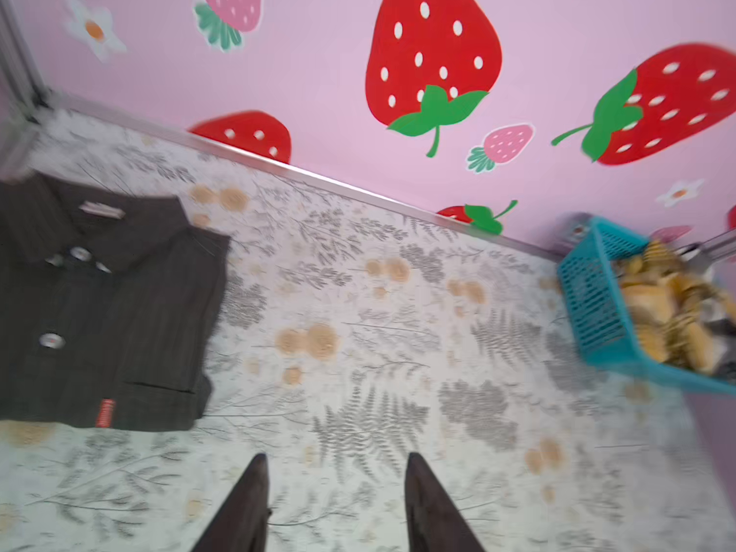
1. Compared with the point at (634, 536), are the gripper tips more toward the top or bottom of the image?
top
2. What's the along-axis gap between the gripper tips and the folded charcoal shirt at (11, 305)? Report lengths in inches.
7.8in
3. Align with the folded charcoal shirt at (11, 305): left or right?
left
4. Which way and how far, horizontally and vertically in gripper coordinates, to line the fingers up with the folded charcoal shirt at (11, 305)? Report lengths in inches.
11.6in left; 2.5in down
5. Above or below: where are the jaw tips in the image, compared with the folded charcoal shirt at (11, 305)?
below
